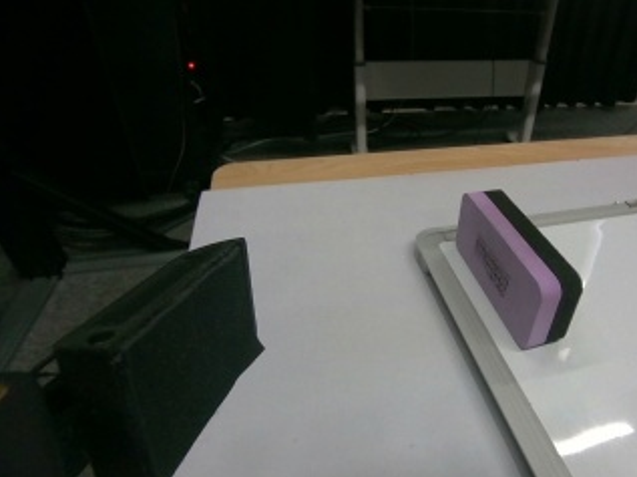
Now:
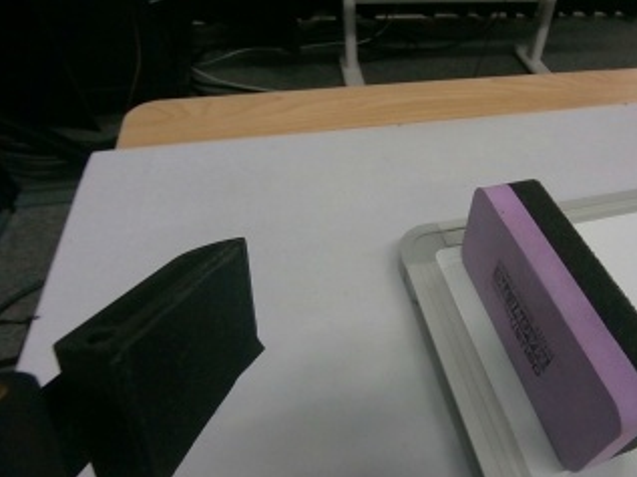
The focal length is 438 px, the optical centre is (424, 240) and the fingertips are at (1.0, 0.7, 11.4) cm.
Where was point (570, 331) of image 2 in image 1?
[516, 256]
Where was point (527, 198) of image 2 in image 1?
[495, 198]
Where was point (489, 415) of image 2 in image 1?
[474, 324]
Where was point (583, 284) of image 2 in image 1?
[525, 236]
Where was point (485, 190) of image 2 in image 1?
[469, 194]
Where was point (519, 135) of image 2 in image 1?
[498, 180]
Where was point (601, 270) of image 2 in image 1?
[536, 230]
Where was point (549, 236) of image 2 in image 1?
[507, 216]
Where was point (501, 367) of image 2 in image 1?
[483, 303]
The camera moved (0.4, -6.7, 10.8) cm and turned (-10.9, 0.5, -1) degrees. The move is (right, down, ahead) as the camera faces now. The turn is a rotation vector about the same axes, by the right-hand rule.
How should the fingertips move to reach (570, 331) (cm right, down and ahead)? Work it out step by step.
In image 1: (516, 256)
Lens distortion: small
Without the rotation = (516, 256) rotated by (10.9, -0.5, 1) degrees = (513, 174)
Disparity in y = 174 - 331 = -157 px
Pixels from centre = 174 - 240 = -66 px
Depth = (focal length · move down - pixels from centre · move ahead) / disparity = (438 · (-6.7) - (-66) · 10.8) / (-157) = (-2934.6 - (-712.8)) / (-157) = -2221.8 / (-157) = 14.2 cm
Right of the camera = (x - centre x) · depth / focal length = (570 - 424) · 14.2 / 438 = 4.7 cm
Down from the camera = (y - centre y) · depth / focal length = (331 - 240) · 14.2 / 438 = 3.0 cm
Offset = (right, down, depth) - fingertips = (4.7, 3.0, 14.2) - (1.0, 0.7, 11.4) = (3.7, 2.3, 2.8) cm
Between the fingers? no
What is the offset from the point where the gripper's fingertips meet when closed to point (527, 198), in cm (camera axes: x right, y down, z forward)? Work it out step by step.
In image 1: (495, 198)
Lens distortion: small
Without the rotation = (495, 198) rotated by (10.9, -0.5, 1) degrees = (495, 113)
Disparity in y = 113 - 198 = -85 px
Pixels from centre = 113 - 240 = -127 px
Depth = (focal length · move down - pixels from centre · move ahead) / disparity = (438 · (-6.7) - (-127) · 10.8) / (-85) = (-2934.6 - (-1371.6)) / (-85) = -1563 / (-85) = 18.4 cm
Right of the camera = (x - centre x) · depth / focal length = (527 - 424) · 18.4 / 438 = 4.3 cm
Down from the camera = (y - centre y) · depth / focal length = (198 - 240) · 18.4 / 438 = -1.8 cm
Offset = (right, down, depth) - fingertips = (4.3, -1.8, 18.4) - (1.0, 0.7, 11.4) = (3.3, -2.5, 7.0) cm
Between the fingers? no
